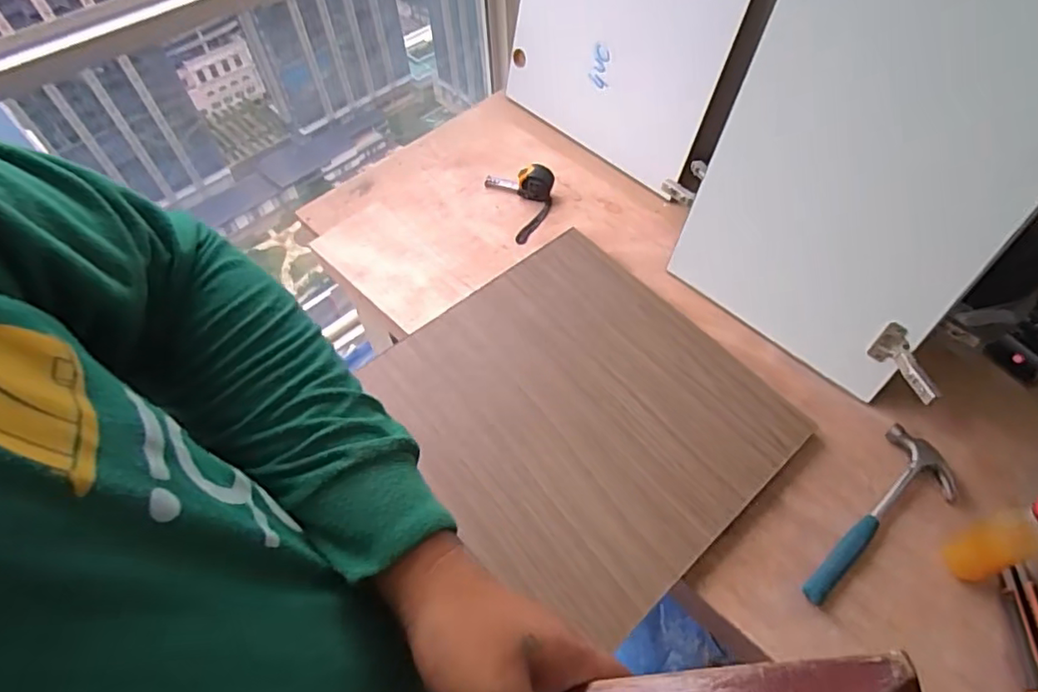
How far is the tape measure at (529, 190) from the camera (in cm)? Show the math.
Edge pixels: (488, 176), (525, 243)
Real size ≈ 13.5 cm
Size in pixels = √((525 - 488)² + (243 - 176)²) = 77 px
Focal length ≈ 600 px
Depth = focal length × real size / size in pixels = 600 × 13.5 / 77 = 105.2 cm
